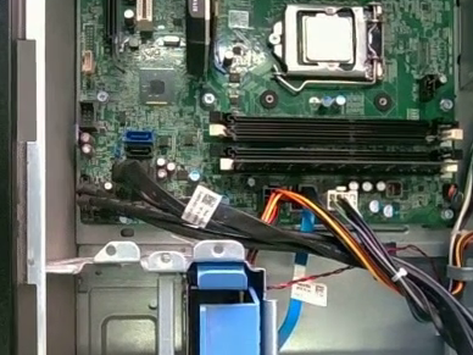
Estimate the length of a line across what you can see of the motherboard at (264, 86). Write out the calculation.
True size ≈ 24.3 cm
Edge pixels: (78, 86), (454, 86)
Apparent size = 454 − 78 = 376 px
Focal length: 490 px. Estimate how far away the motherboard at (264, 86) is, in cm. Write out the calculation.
Distance from the camera = focal length × true size / apparent size = 490 × 24.3 / 376 = 31.7 cm
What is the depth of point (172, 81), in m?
0.302
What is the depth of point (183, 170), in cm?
30.0
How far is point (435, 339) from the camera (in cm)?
33.5
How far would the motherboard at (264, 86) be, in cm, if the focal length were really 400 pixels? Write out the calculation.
Distance from the camera = focal length × true size / apparent size = 400 × 24.3 / 376 = 25.9 cm
